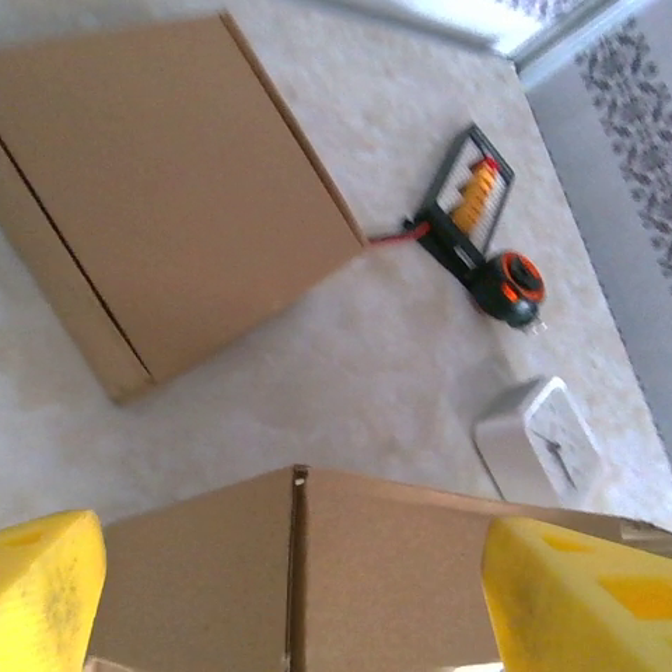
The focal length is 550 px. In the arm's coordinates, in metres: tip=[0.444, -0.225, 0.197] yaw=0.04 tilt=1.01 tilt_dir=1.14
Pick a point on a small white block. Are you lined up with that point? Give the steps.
Small white block: at (543, 436)
Going straight down, the gripper lands at: (41, 556)
Offset right in the image ≈ 0.320 m
Offset up in the image ≈ 0.087 m
Image right, in the arm's axes = (cos(yaw), sin(yaw)) = (cos(0.04), sin(0.04)) = (0.999, 0.040)
Image up, in the arm's axes = (-sin(yaw), cos(yaw)) = (-0.040, 0.999)
Move = offset right * image right + offset up * image up = 0.320 * (0.999, 0.040) + 0.087 * (-0.040, 0.999) = (0.316, 0.100) m
Target = tip + move = (0.444, -0.225) + (0.316, 0.100) = (0.760, -0.125) m
Length of the move = sqrt(0.316^2 + 0.100^2) = 0.331 m
Lined up (within 0.02 m)? 0.331 >= 0.02, so no
